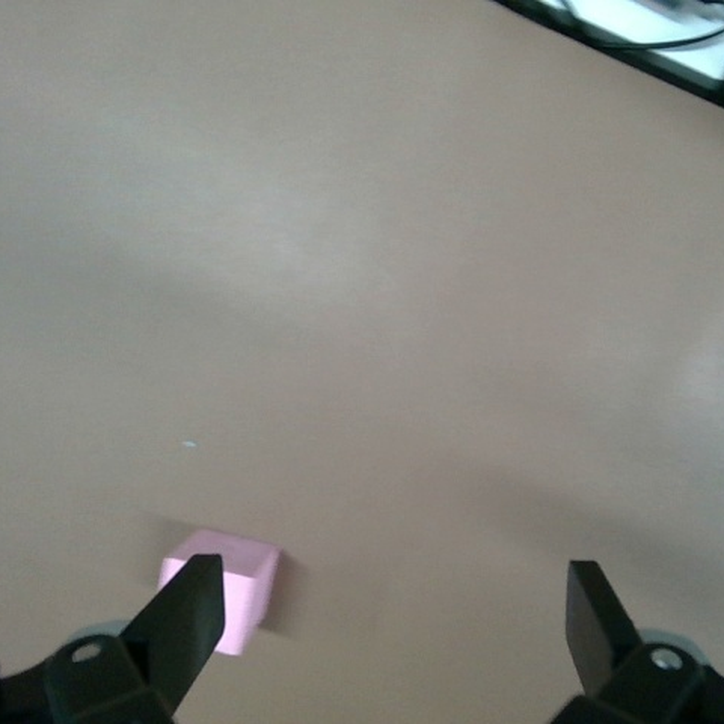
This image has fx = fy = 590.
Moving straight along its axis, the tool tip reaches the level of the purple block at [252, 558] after 0.269 m.
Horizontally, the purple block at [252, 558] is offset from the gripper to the left.
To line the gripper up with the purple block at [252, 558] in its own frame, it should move 0.127 m left and 0.106 m down.
